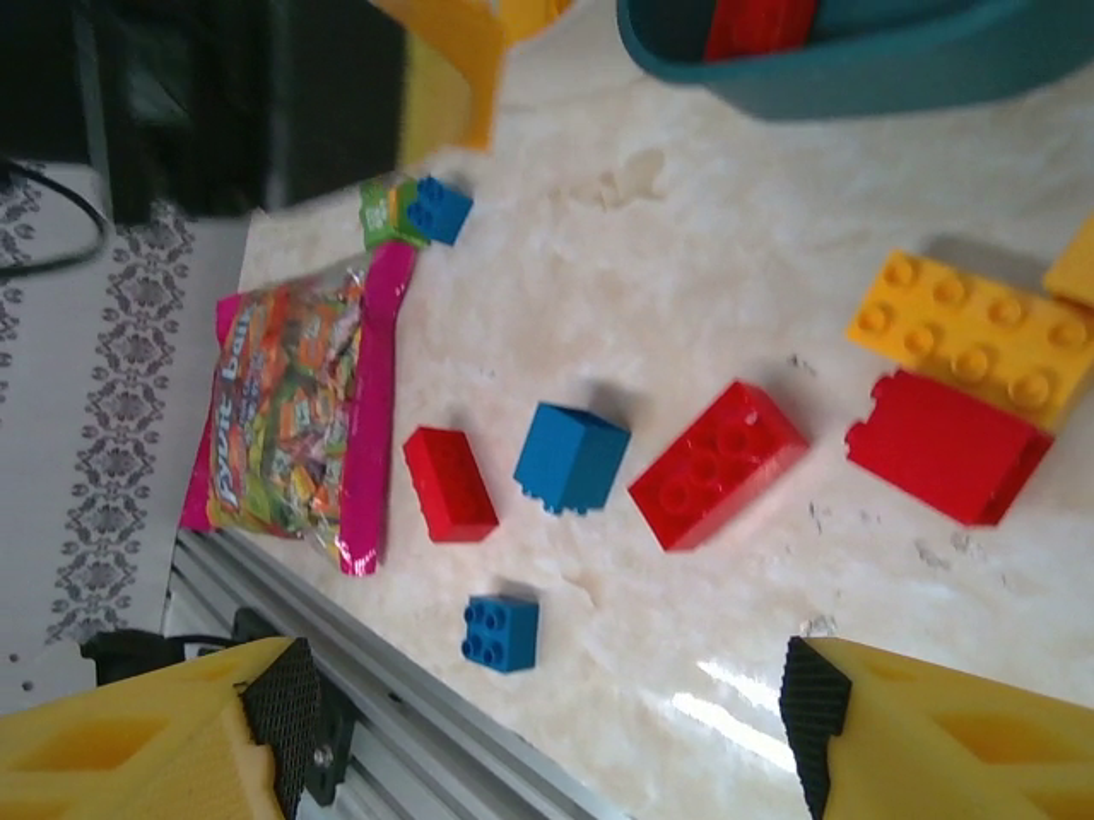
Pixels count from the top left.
camera fixed. does the red lego located at (946, 445) move left or right to get centred horizontally? Return JSON. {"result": "left"}
Estimate the width of the red lego located at (946, 445): is it below 2.8 inches? Return JSON. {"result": true}
what sideways direction should the yellow lego located at (966, 333) move in to be centred in the image horizontally? Return JSON. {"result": "left"}
